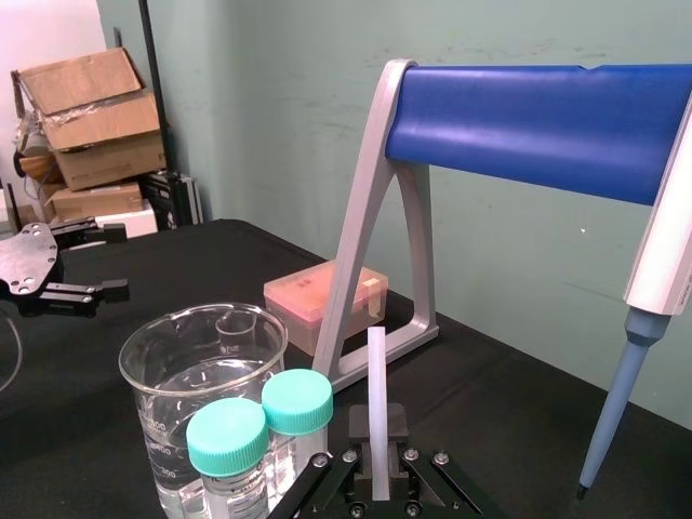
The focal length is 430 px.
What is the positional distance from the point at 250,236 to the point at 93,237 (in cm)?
37.3

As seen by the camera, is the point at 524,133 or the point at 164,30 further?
the point at 164,30

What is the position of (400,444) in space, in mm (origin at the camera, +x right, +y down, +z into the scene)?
(18, 63, 150)

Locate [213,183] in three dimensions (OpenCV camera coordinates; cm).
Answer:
(-50.6, -30.8, 157.3)

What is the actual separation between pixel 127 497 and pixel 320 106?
886 mm

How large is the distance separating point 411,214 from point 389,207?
20.45 inches

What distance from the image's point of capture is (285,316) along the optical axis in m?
0.44

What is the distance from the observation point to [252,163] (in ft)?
4.30

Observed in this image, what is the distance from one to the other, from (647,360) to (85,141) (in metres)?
1.74

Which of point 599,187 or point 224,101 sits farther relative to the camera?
point 224,101

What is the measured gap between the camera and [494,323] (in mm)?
793

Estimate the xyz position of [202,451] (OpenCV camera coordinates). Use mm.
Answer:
(-60, 75, 171)

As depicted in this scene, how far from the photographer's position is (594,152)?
0.23 meters

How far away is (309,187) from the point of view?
1122 millimetres

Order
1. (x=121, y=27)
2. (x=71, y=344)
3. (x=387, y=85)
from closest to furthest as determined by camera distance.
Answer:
(x=387, y=85)
(x=71, y=344)
(x=121, y=27)

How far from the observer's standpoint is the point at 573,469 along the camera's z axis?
0.31m

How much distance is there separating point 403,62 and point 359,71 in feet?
1.99

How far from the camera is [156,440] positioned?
231mm

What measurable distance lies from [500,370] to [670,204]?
10.63 inches

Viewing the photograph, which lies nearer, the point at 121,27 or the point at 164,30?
the point at 164,30

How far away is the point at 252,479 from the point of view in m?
0.18

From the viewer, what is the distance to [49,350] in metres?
0.44

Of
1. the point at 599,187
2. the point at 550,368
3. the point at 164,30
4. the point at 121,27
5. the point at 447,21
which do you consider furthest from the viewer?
the point at 121,27
